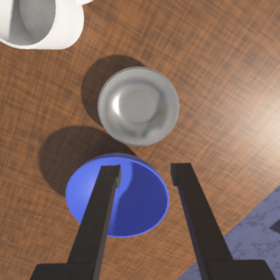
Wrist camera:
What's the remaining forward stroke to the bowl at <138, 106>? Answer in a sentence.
For the fingertips to be even with the bowl at <138, 106>, the arm must advance 18.9 cm.
